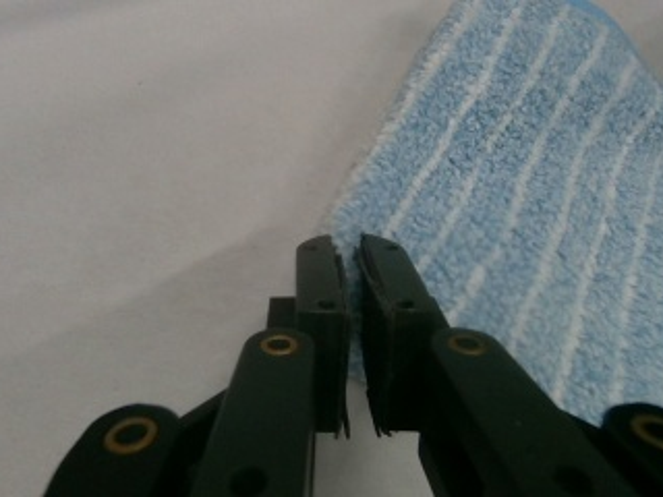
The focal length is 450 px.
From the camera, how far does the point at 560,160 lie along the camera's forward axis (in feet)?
0.461

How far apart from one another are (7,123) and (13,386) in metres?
0.069

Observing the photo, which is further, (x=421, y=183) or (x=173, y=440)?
(x=421, y=183)

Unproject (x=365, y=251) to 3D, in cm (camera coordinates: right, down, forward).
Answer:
(0.7, 0.1, 9.3)

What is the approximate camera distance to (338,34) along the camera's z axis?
0.557 feet

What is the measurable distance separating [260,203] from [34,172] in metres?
0.058

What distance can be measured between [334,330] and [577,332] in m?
0.067

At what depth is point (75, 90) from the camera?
4.83 inches

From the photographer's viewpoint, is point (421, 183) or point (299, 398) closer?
point (299, 398)

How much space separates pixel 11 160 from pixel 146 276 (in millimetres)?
47

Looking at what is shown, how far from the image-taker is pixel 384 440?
100mm

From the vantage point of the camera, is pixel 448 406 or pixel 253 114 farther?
pixel 253 114

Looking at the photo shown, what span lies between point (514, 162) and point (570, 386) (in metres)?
0.062

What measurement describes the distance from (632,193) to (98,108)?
0.541 feet

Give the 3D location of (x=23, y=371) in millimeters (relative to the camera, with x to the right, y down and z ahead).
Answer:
(-64, 26, 88)

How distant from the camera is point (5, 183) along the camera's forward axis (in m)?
0.104

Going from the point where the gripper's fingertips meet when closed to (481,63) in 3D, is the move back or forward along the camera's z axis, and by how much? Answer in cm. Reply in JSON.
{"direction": "forward", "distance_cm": 1.9}

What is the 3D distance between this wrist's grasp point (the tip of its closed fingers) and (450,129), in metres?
0.049

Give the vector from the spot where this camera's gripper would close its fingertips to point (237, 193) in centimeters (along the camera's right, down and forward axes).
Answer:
(-2.9, -2.2, 1.2)

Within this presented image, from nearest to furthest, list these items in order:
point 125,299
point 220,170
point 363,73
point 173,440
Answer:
point 173,440 < point 125,299 < point 220,170 < point 363,73

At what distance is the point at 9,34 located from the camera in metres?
0.124

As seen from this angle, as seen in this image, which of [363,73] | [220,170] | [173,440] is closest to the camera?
[173,440]

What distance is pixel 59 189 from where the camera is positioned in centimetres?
10.8

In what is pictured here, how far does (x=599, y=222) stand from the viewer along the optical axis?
0.445ft

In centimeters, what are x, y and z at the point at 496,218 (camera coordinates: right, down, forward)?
(4.2, -0.8, 11.8)

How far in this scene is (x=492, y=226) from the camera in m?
0.116

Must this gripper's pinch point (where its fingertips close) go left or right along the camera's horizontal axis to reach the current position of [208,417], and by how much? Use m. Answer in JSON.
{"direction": "left", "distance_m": 0.020}
